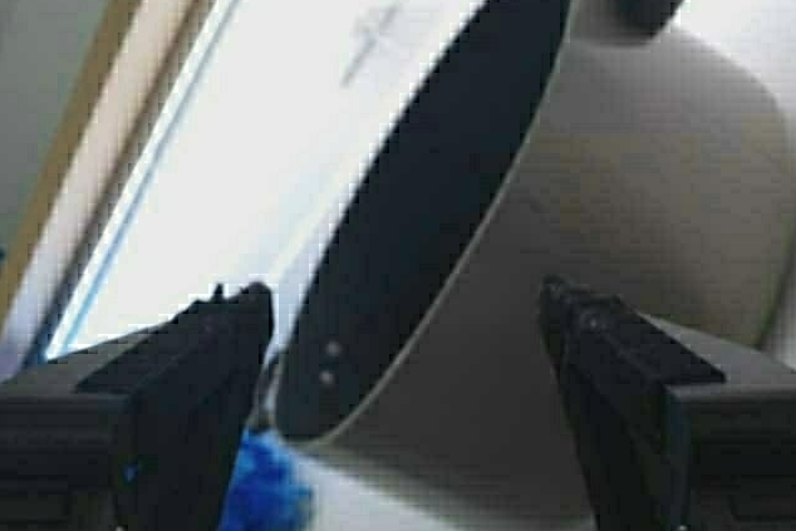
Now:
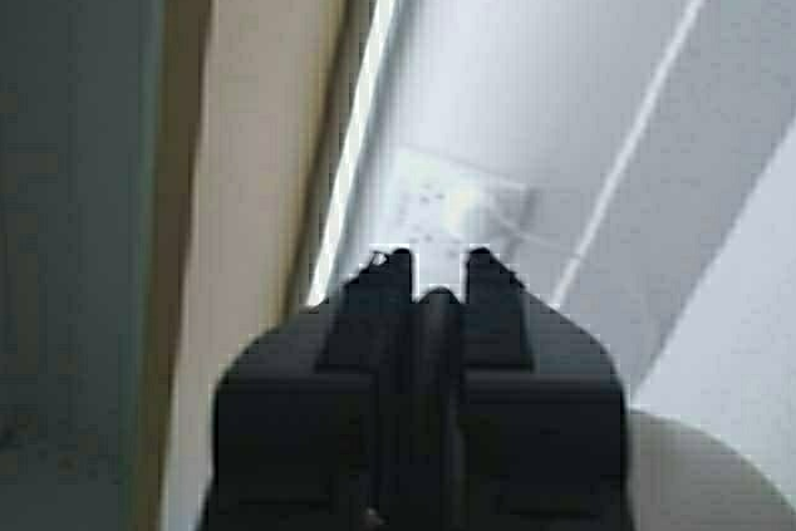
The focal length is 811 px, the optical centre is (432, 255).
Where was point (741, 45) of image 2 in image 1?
out of view
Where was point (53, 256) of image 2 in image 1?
out of view
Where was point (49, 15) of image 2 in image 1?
out of view
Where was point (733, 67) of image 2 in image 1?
out of view
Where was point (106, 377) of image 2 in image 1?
out of view
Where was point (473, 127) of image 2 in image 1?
out of view
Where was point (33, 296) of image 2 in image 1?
out of view
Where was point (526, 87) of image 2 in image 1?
out of view
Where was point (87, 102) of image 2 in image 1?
out of view
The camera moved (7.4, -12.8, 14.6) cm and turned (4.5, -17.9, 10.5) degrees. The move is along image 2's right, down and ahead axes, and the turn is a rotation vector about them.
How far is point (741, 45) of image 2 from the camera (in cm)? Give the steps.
Same point in image 1: out of view, so can't triangulate
Depth ≈ 51.4 cm
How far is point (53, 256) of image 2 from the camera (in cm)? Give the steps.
Same point in image 1: out of view, so can't triangulate
Depth ≈ 78.9 cm
